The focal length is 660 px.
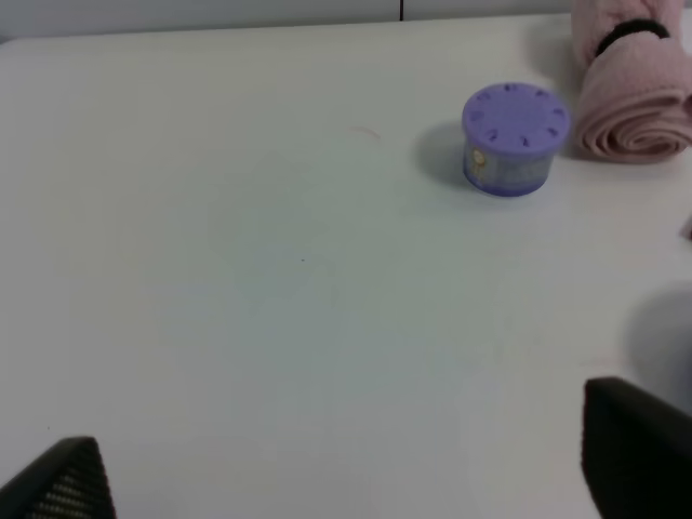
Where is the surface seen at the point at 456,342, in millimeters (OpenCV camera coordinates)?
(71, 54, 417)

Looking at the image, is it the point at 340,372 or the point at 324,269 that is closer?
the point at 340,372

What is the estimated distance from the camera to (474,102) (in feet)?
1.555

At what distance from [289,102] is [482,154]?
193 millimetres

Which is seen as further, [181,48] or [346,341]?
[181,48]

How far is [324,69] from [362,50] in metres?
0.046

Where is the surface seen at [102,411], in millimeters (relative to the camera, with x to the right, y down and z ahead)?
(-142, 91, 390)

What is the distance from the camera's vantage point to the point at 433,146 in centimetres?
53.3

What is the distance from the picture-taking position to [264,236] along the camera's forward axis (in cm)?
47.6

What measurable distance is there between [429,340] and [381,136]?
19.7 centimetres

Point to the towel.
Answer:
[633, 103]

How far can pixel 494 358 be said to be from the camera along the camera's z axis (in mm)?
409

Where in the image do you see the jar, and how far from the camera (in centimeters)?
(515, 135), 45.3 centimeters

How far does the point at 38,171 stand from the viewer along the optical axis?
0.521 metres

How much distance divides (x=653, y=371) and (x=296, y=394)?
0.216 metres

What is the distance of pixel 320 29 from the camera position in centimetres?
64.3

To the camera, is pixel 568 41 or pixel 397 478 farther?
pixel 568 41

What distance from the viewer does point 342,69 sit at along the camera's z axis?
0.601 metres

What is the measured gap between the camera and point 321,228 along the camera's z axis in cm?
47.9
